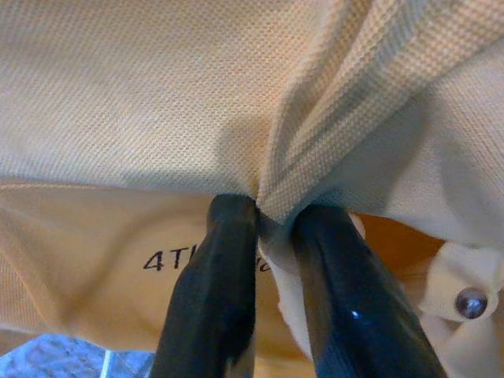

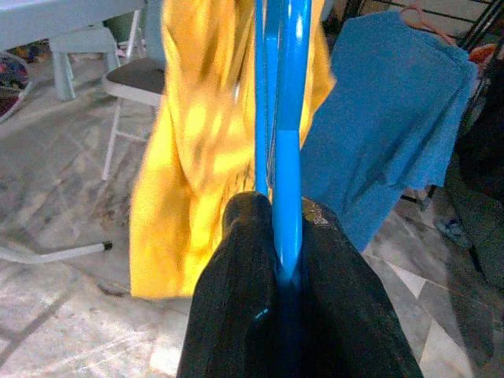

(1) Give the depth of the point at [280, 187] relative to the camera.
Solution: 0.074 meters
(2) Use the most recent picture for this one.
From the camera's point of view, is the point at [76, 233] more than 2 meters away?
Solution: no
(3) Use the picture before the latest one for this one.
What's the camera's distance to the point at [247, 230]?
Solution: 0.071 meters
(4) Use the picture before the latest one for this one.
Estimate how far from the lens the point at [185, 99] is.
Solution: 0.076 meters
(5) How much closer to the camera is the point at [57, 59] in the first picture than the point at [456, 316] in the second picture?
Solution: 0.928 meters
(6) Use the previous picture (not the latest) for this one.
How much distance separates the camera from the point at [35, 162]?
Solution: 0.087 meters
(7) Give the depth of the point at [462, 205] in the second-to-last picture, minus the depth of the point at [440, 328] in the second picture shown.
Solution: -0.875 meters
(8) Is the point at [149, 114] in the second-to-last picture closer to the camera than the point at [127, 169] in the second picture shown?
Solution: yes
